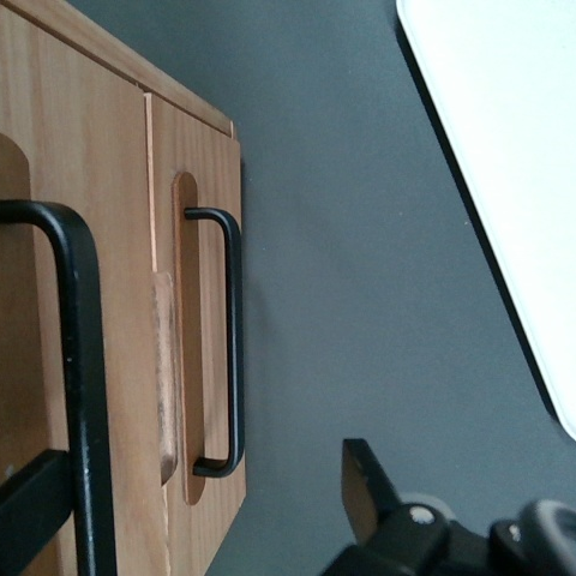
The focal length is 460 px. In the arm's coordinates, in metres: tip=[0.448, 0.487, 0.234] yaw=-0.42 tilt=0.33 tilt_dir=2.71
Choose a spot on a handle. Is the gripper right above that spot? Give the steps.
Handle: at (71, 239)
Going straight down, the gripper lands at: (317, 314)
Offset right in the picture ≈ -0.030 m
Offset up in the picture ≈ 0.071 m
Picture right, in the arm's axes = (cos(yaw), sin(yaw)) = (cos(-0.42), sin(-0.42)) = (0.913, -0.408)
Picture up, in the arm's axes = (-sin(yaw), cos(yaw)) = (0.408, 0.913)
Move = offset right * picture right + offset up * picture up = -0.030 * (0.913, -0.408) + 0.071 * (0.408, 0.913) = (0.002, 0.077) m
Goal = tip + move = (0.448, 0.487) + (0.002, 0.077) = (0.450, 0.564) m
Distance to move = sqrt(0.002^2 + 0.077^2) = 0.077 m
Lined up (within 0.02 m)? 0.077 >= 0.02, so no
